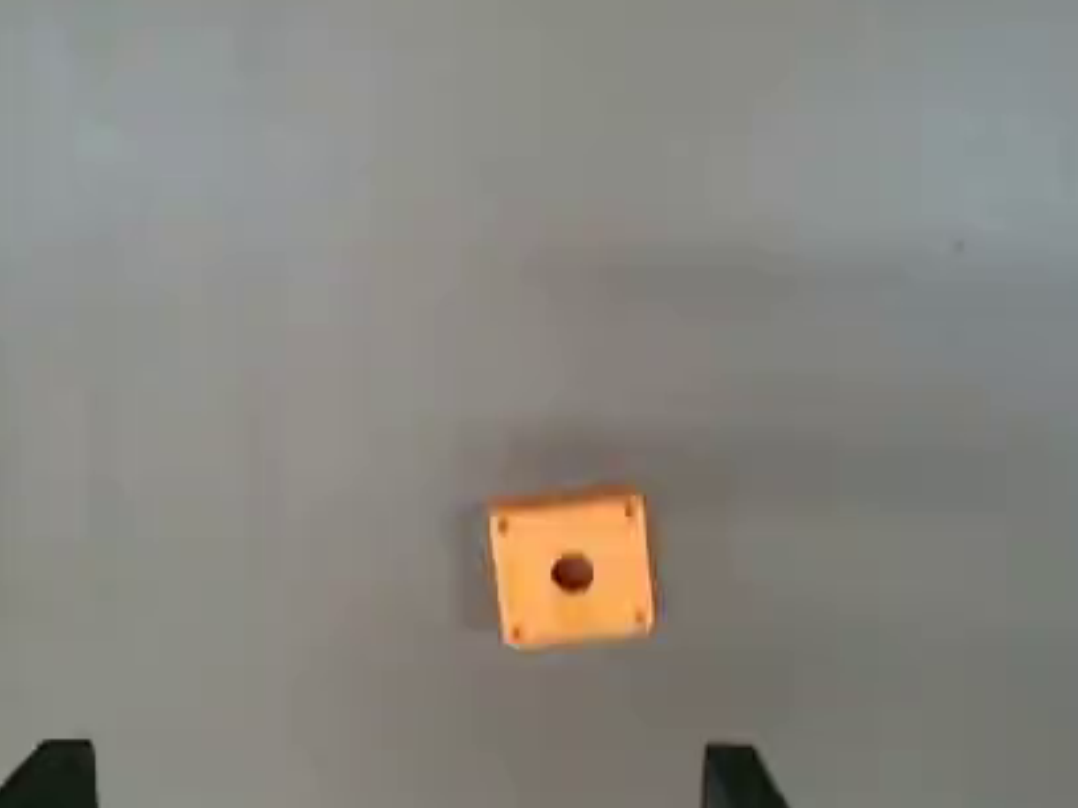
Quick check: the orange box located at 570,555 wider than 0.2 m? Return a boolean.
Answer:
False
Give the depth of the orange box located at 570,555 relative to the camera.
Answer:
About 520 mm.
